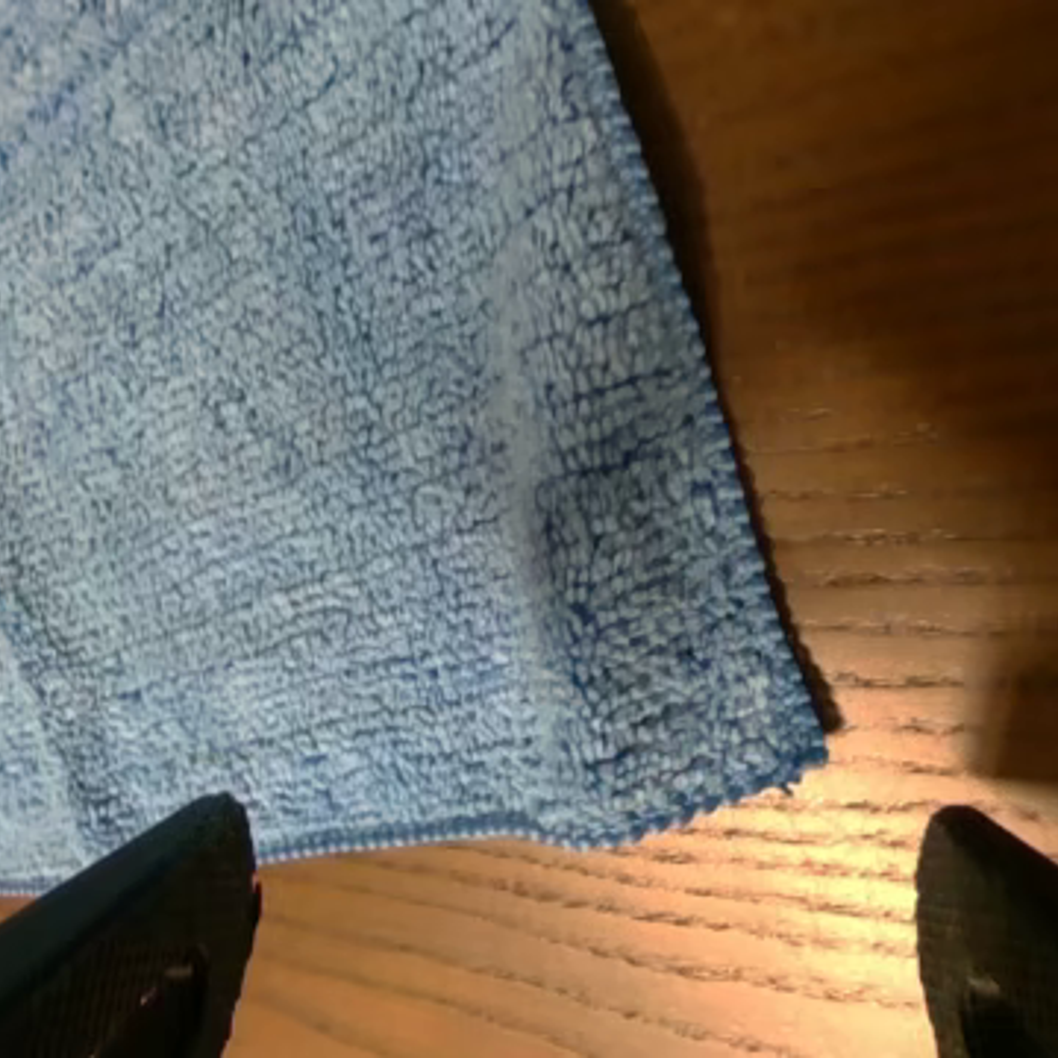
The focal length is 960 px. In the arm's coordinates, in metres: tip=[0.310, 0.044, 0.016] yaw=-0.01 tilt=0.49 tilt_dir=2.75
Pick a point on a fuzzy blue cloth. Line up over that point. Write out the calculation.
Fuzzy blue cloth: at (192, 474)
Where the gripper would land: (664, 771)
Gap right in the image ≈ -0.082 m
Gap up in the image ≈ 0.027 m
Image right, in the arm's axes = (cos(yaw), sin(yaw)) = (cos(-0.01), sin(-0.01)) = (1.000, -0.010)
Image up, in the arm's axes = (-sin(yaw), cos(yaw)) = (0.010, 1.000)
Move = gap right × image right + gap up × image up = -0.082 × (1.000, -0.010) + 0.027 × (0.010, 1.000) = (-0.082, 0.028) m
New position = tip + move = (0.310, 0.044) + (-0.082, 0.028) = (0.228, 0.072) m
Length of the move = √((-0.082)² + 0.028²) = 0.087 m
Lined up already (within 0.02 m)? 0.087 ≥ 0.02, so no
